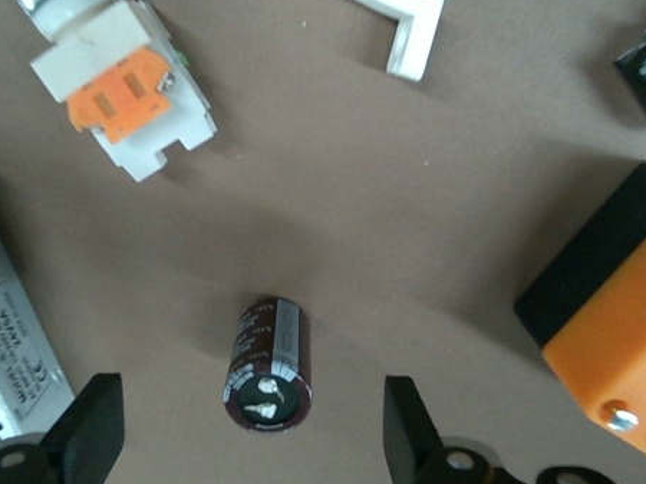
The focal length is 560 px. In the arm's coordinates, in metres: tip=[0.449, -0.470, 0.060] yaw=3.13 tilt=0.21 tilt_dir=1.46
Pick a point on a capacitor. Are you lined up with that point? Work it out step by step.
Capacitor: at (269, 364)
Going straight down, the gripper lands at: (256, 381)
Error right in the image ≈ 0.004 m
Error up in the image ≈ 0.005 m
Image right, in the arm's axes = (cos(yaw), sin(yaw)) = (cos(3.13), sin(3.13)) = (-1.000, 0.012)
Image up, in the arm's axes = (-sin(yaw), cos(yaw)) = (-0.012, -1.000)
Move = error right × image right + error up × image up = 0.004 × (-1.000, 0.012) + 0.005 × (-0.012, -1.000) = (-0.004, -0.005) m
New position = tip + move = (0.449, -0.470) + (-0.004, -0.005) = (0.445, -0.475) m
Distance to move = √((-0.004)² + (-0.005)²) = 0.006 m
Lined up (within 0.02 m)? 0.006 < 0.02, so yes
